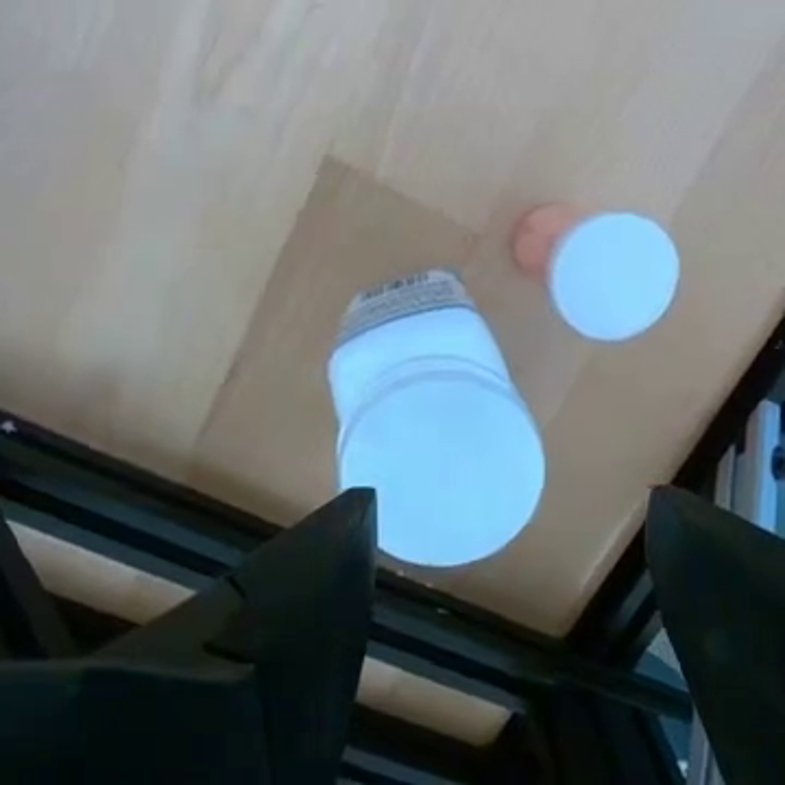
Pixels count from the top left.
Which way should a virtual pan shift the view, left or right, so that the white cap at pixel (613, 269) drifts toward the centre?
Right
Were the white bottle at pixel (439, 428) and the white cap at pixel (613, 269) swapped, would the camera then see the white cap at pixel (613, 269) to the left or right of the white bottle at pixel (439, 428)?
Left
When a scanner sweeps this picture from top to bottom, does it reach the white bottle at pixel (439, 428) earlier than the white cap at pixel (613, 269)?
No
